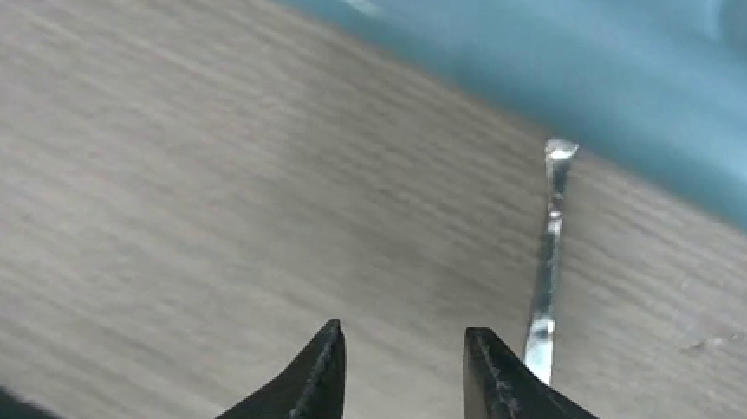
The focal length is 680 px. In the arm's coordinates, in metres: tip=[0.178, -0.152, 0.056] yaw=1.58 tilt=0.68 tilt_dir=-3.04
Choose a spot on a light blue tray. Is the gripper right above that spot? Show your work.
Light blue tray: at (602, 42)
Spot straight below the gripper: (423, 292)
Gap right in the image ≈ 0.030 m
Gap up in the image ≈ 0.058 m
Image right, in the arm's axes = (cos(yaw), sin(yaw)) = (cos(1.58), sin(1.58)) = (-0.009, 1.000)
Image up, in the arm's axes = (-sin(yaw), cos(yaw)) = (-1.000, -0.009)
Move = gap right × image right + gap up × image up = 0.030 × (-0.009, 1.000) + 0.058 × (-1.000, -0.009) = (-0.058, 0.029) m
Target = tip + move = (0.178, -0.152) + (-0.058, 0.029) = (0.120, -0.123) m
Length of the move = √((-0.058)² + 0.029²) = 0.065 m
Lined up (within 0.02 m)? 0.065 ≥ 0.02, so no
